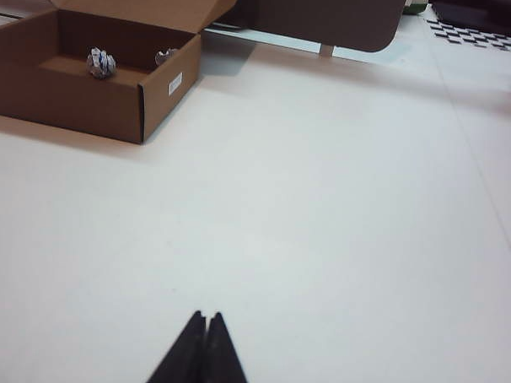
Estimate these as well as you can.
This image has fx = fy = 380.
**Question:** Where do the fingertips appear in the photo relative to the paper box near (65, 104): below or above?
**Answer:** below

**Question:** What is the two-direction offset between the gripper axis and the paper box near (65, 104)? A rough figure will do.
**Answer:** 7 inches to the left / 2 inches down

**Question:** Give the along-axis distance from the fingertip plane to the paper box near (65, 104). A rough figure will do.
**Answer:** 11 inches

